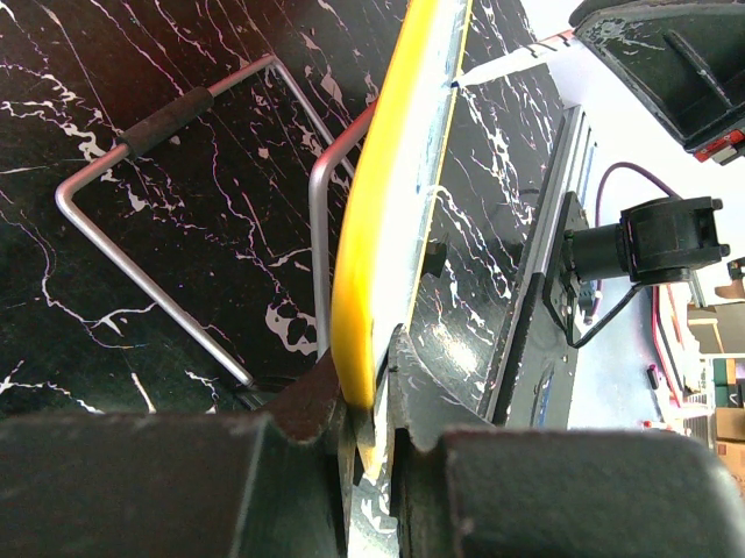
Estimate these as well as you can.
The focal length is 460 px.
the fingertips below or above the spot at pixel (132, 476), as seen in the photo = above
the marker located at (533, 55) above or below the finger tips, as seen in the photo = above
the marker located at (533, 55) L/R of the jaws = right
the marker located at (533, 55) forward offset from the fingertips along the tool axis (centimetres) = 14.2
